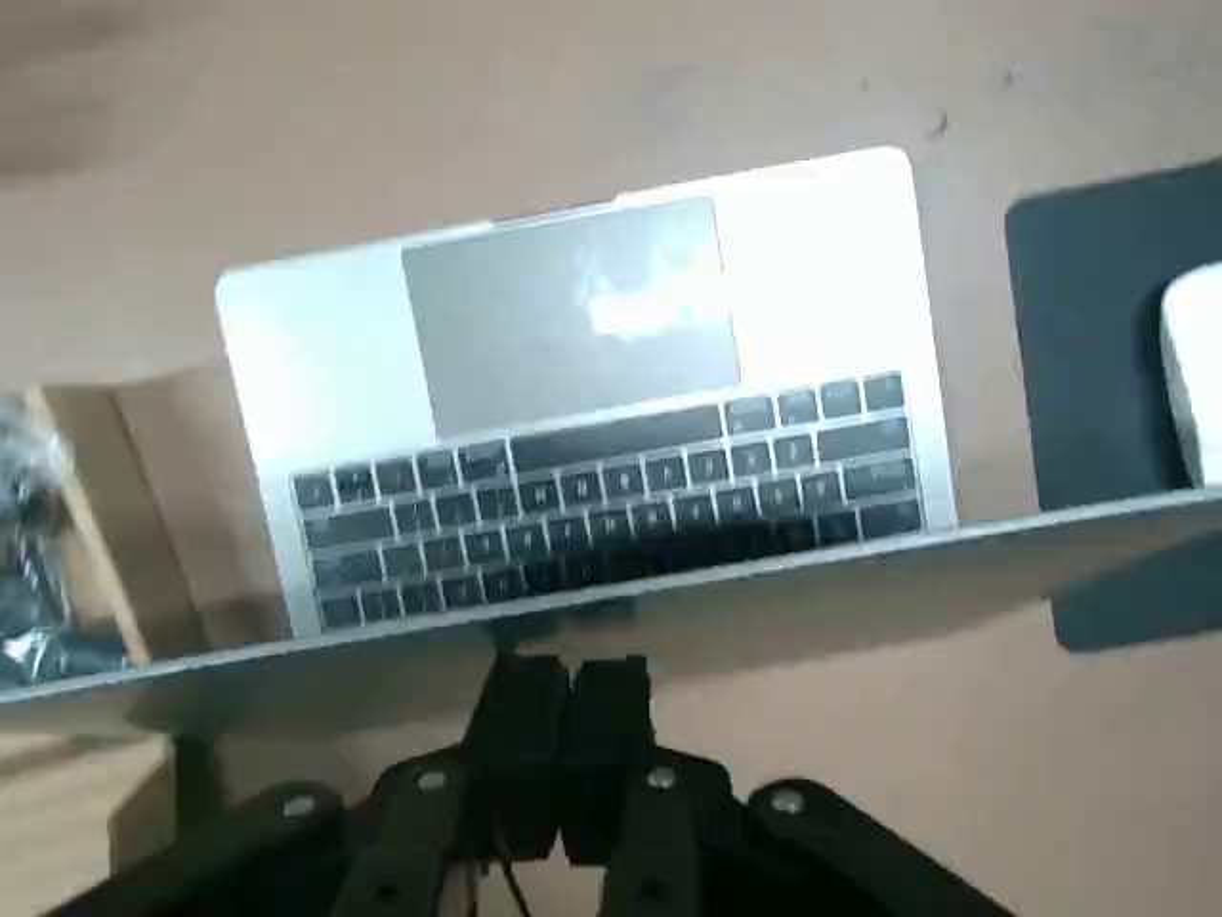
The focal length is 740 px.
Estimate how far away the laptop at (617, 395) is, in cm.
32.8
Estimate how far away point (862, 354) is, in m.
0.322
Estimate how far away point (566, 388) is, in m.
0.326
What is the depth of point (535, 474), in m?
0.330
